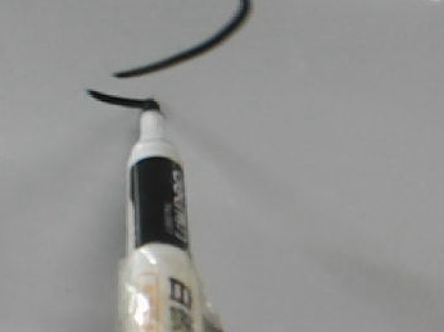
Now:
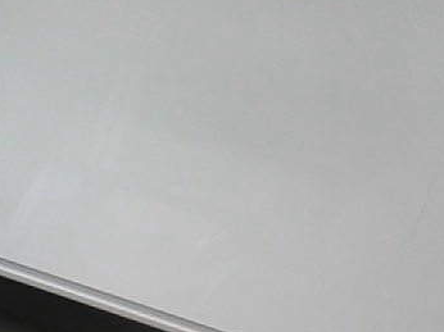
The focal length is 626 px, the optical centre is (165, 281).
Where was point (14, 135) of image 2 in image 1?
out of view
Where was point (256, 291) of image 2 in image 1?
out of view
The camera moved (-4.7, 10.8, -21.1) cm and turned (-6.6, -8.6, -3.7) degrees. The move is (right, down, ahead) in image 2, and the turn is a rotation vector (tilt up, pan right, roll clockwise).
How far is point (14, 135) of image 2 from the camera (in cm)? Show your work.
Same point in image 1: out of view, so can't triangulate
Depth ≈ 47.8 cm
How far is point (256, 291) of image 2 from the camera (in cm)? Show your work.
Same point in image 1: out of view, so can't triangulate
Depth ≈ 48.0 cm
